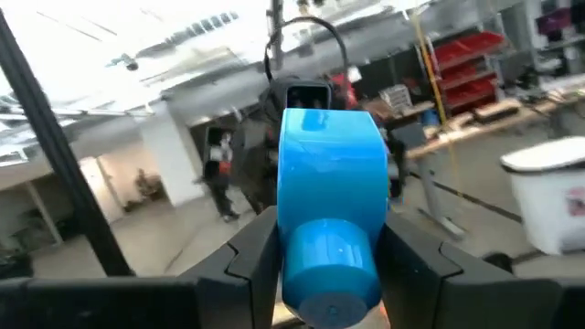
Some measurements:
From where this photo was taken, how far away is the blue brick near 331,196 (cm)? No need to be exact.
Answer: 8 centimetres
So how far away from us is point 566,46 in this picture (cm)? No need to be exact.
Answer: 400 centimetres
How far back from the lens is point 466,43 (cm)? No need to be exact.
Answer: 439 centimetres
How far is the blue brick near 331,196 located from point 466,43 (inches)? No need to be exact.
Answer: 211 inches
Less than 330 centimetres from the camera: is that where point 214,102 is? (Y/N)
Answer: N
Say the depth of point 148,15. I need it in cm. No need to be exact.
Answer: 339 centimetres
